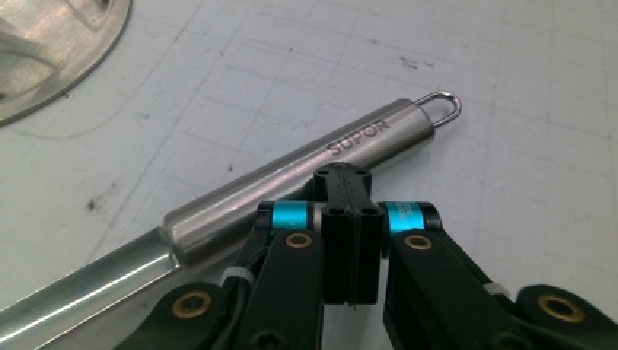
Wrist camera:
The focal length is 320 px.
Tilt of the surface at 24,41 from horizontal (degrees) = 5
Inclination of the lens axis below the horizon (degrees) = 64
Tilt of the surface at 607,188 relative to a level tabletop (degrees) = 0
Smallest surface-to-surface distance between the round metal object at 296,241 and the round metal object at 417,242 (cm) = 2.3
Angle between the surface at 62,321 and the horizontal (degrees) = 35
